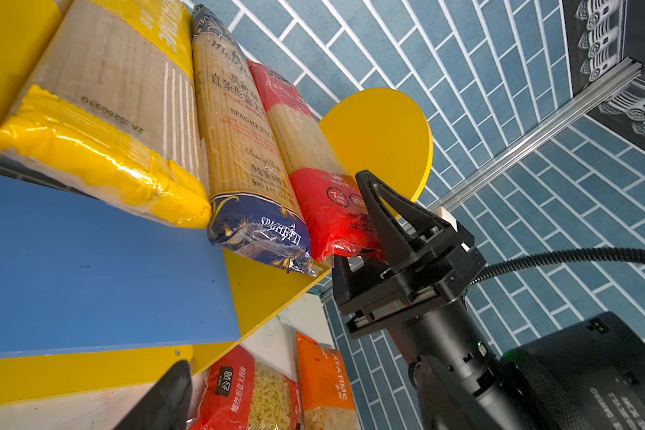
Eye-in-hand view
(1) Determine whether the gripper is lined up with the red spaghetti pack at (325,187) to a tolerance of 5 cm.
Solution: Yes
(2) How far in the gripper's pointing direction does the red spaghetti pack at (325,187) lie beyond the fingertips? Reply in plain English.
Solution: Along the gripper's pointing direction, the red spaghetti pack at (325,187) lies ahead of the fingertips by 15.3 cm.
